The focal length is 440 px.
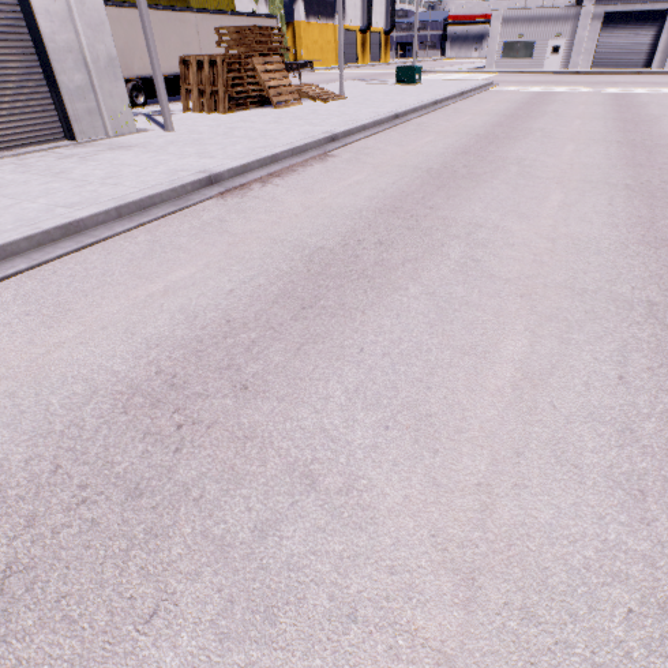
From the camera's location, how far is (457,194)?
775cm

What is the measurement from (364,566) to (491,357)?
6.86ft

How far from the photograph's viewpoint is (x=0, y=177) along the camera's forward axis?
8491 mm

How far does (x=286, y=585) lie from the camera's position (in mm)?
2087

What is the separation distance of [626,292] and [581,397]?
80.3 inches

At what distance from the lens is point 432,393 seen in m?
3.24

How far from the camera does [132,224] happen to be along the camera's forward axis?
21.7 feet

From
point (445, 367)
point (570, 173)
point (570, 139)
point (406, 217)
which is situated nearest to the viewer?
point (445, 367)

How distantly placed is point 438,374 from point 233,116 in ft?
50.3

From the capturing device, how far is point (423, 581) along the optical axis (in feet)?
6.78

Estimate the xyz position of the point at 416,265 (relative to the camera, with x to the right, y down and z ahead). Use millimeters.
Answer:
(998, -817, 5225)

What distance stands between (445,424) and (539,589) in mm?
1141

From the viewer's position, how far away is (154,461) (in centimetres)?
279

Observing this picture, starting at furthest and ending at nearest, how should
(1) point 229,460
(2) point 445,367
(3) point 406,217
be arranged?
(3) point 406,217, (2) point 445,367, (1) point 229,460

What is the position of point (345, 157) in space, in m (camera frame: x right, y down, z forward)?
(0.30, -4.25, 10.69)

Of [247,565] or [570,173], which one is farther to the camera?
[570,173]

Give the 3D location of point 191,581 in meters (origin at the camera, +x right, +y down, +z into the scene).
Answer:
(-0.69, 1.22, 2.13)

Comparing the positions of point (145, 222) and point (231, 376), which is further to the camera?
point (145, 222)

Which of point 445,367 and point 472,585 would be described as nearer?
point 472,585

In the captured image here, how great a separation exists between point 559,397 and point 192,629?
2733 millimetres

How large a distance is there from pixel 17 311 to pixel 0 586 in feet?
10.6

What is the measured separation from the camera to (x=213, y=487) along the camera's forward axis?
8.53 ft

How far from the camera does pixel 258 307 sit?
4466mm
